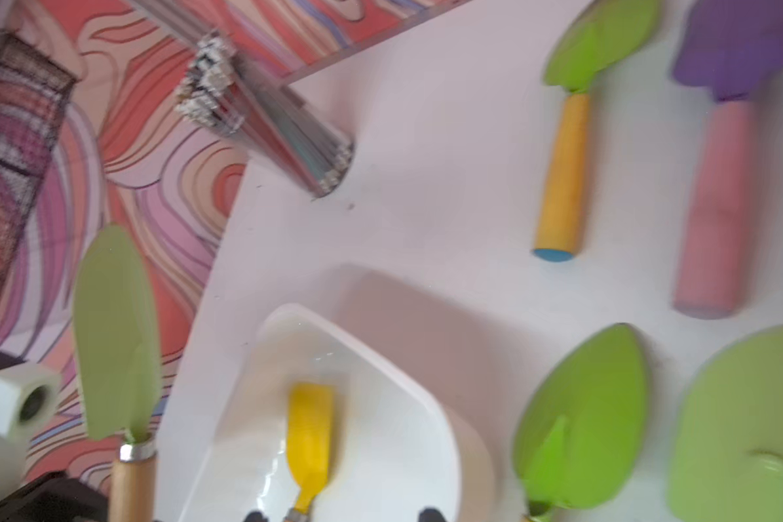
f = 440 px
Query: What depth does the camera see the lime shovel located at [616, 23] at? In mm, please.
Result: 294 millimetres
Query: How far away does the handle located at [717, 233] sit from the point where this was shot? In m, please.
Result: 0.215 metres
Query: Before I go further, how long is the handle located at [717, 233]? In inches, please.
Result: 4.2 inches
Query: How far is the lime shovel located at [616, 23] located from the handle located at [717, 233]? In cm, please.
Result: 16.0 centimetres
